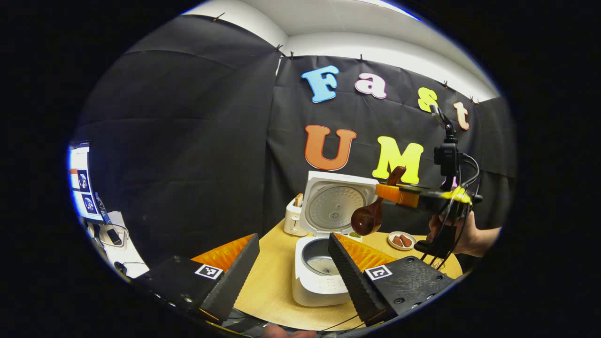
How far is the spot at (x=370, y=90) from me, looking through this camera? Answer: 77.2 cm
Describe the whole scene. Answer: A fisheye view shows a table with an open white appliance, a small plate of food and a white container on it. Black curtains with large coloured letters hang behind the table. Two gripper jaws with square markers reach in from the bottom, and a hand holds another device with a dark brown utensil on the right.
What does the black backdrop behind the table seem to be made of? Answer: It seems to be made of fabric.
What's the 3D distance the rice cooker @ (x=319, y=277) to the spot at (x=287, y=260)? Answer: 24.9 cm
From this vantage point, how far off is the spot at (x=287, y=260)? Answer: 45.6 cm
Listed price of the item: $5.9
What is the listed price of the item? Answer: $5.9
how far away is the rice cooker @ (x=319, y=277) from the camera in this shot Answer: 24.9 cm
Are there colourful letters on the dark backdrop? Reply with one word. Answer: Yes
